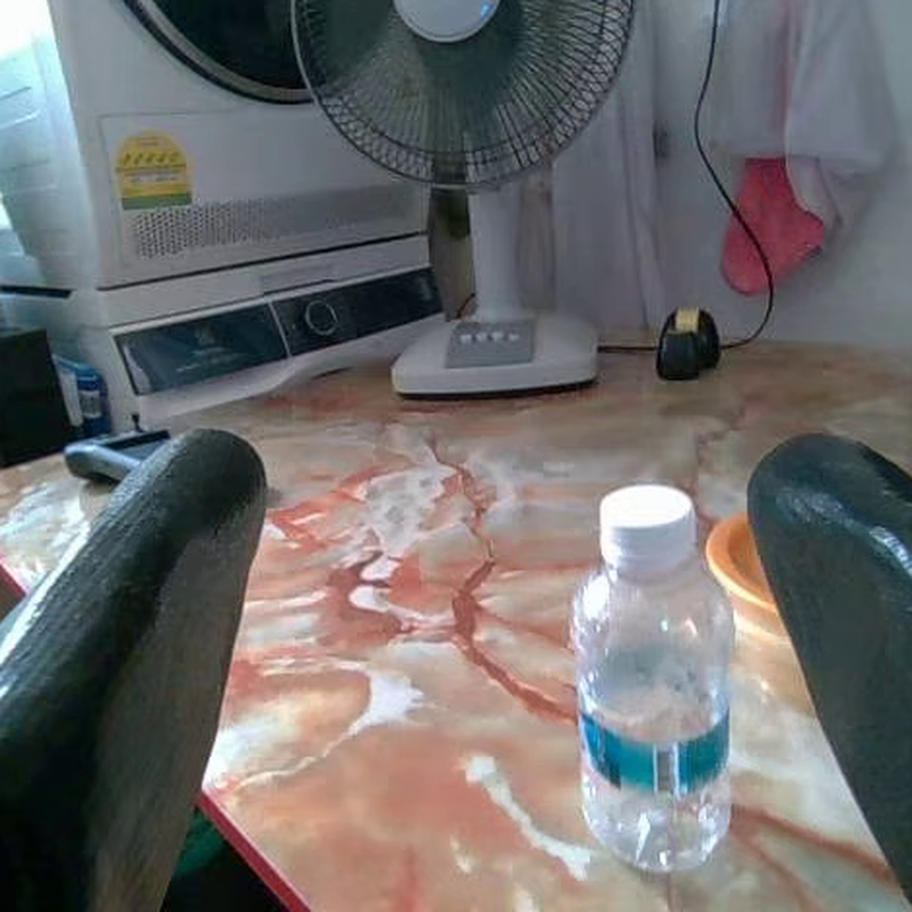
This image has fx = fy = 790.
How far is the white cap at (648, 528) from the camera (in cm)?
24.1
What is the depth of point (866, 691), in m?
0.074
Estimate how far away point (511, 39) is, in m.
0.802
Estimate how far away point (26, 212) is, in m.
1.020
